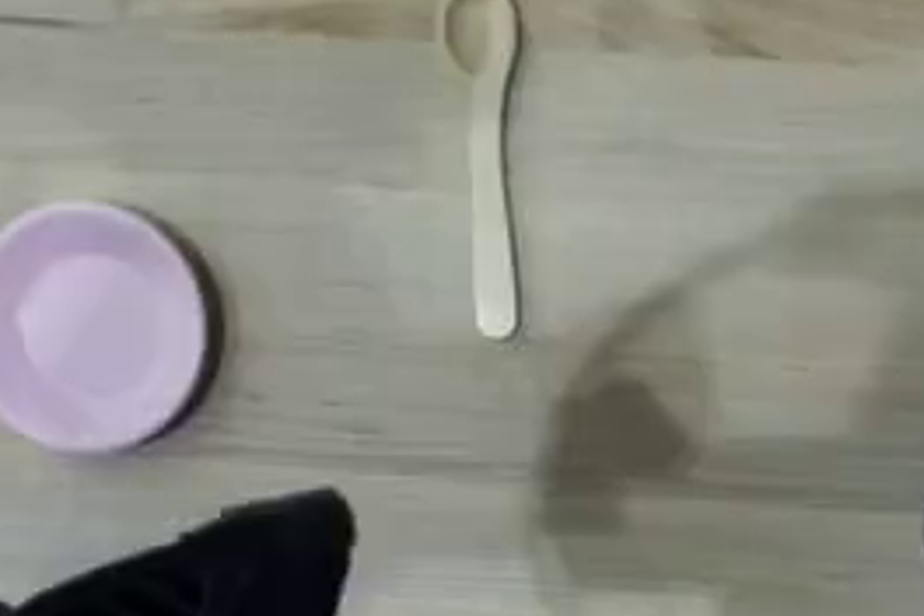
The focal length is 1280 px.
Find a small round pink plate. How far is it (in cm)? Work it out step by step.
Location: (89, 302)
Endpoints: (85, 204), (85, 453)
Apparent size = 453 - 204 = 249 px
Real size ~ 7.8 cm
Depth = focal length * real size / apparent size = 1280 * 7.8 / 249 = 40.1 cm
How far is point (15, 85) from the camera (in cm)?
40.8
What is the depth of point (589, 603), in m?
0.408
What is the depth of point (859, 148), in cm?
39.1
